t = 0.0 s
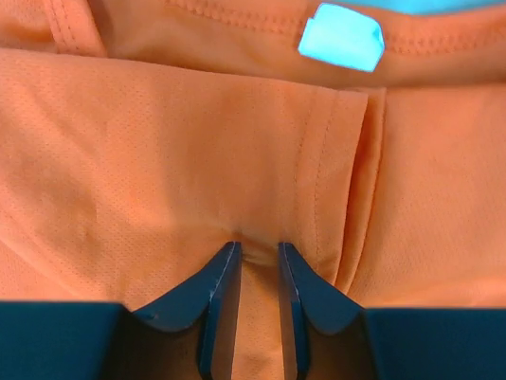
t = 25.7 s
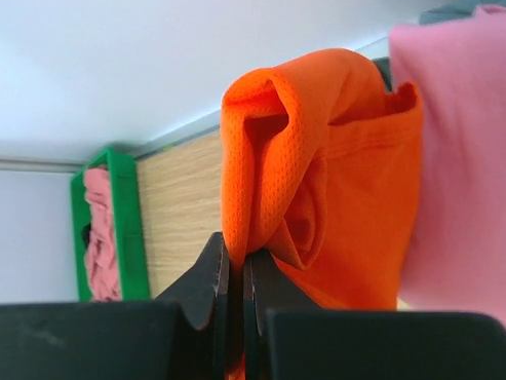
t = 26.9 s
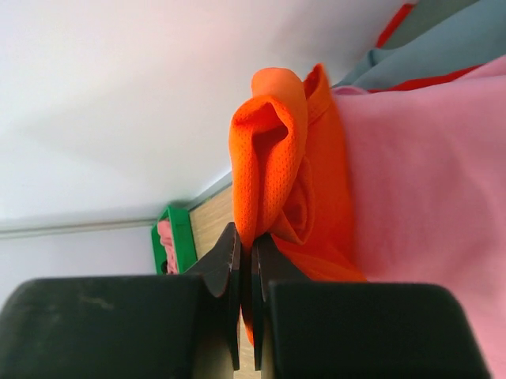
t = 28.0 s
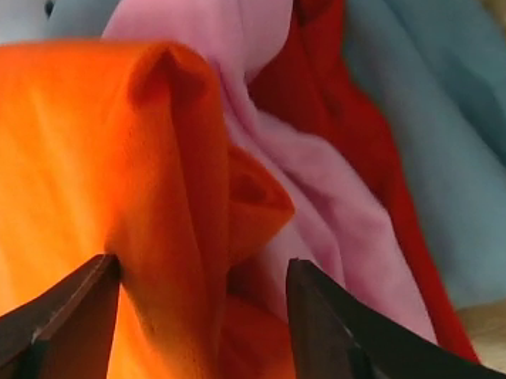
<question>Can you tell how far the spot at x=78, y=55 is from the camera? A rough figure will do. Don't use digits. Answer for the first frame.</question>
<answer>thirteen centimetres</answer>
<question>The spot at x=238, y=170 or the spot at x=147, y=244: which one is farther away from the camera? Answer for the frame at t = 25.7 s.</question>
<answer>the spot at x=147, y=244</answer>
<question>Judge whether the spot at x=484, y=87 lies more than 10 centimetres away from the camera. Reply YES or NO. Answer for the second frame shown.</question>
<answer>YES</answer>
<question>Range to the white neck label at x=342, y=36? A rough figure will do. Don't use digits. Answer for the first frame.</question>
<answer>twelve centimetres</answer>
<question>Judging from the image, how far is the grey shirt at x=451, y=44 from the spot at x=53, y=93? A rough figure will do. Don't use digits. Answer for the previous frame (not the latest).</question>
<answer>thirty-seven centimetres</answer>
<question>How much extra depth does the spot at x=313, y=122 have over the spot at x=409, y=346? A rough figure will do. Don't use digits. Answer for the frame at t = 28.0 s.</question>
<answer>nine centimetres</answer>
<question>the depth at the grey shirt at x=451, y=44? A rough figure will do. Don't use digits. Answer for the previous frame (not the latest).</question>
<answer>twenty-three centimetres</answer>
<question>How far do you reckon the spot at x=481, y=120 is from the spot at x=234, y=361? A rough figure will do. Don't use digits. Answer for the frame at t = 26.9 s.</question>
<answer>eighteen centimetres</answer>
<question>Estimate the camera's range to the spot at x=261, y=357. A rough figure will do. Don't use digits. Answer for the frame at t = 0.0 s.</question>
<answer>fifteen centimetres</answer>
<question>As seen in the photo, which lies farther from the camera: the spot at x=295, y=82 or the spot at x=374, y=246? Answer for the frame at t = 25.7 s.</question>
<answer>the spot at x=374, y=246</answer>
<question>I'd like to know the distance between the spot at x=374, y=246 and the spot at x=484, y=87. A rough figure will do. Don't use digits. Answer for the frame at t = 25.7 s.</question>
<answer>twelve centimetres</answer>
